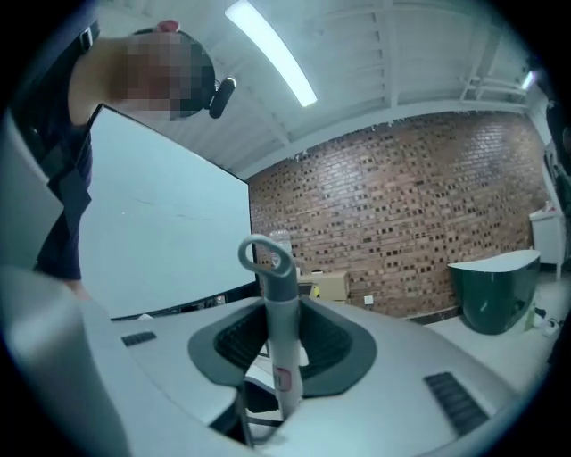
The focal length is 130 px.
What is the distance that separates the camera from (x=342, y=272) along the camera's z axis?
52.29 inches

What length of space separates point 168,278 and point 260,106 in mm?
2052

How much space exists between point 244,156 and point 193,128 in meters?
1.095

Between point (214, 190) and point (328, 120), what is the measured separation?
2.087 metres

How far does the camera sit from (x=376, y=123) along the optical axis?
134.7 centimetres

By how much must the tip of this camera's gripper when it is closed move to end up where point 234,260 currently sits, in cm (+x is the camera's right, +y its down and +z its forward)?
(-34.4, 19.1, 80.3)

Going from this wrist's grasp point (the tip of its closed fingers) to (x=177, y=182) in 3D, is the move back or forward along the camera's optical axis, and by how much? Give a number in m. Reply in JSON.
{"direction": "forward", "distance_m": 0.501}

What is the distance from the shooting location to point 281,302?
8.6 cm

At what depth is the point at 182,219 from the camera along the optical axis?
0.615m

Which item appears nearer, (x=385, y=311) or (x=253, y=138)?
(x=385, y=311)

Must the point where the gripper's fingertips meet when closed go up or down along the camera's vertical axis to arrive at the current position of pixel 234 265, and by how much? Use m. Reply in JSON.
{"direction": "down", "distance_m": 0.227}

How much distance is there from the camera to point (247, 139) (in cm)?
203.3

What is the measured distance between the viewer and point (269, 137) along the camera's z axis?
2.070 m

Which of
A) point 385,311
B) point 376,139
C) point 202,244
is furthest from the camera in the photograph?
point 376,139

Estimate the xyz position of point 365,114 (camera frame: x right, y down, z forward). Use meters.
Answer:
(1.181, -1.606, 1.432)

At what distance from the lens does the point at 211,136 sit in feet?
5.883

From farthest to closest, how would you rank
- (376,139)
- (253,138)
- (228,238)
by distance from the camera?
1. (253,138)
2. (376,139)
3. (228,238)

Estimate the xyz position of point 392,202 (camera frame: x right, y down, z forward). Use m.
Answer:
(1.197, -0.261, 1.238)

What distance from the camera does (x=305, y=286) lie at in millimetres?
1308

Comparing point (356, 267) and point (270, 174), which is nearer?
point (356, 267)

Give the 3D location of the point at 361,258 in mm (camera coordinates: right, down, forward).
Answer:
(870, 362, 1353)

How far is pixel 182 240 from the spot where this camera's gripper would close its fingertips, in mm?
710

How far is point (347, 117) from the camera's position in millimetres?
1615

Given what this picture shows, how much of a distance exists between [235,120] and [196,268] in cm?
204.3

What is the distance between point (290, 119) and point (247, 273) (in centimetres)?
216.6

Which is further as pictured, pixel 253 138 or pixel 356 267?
pixel 253 138

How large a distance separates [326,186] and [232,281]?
1.498m
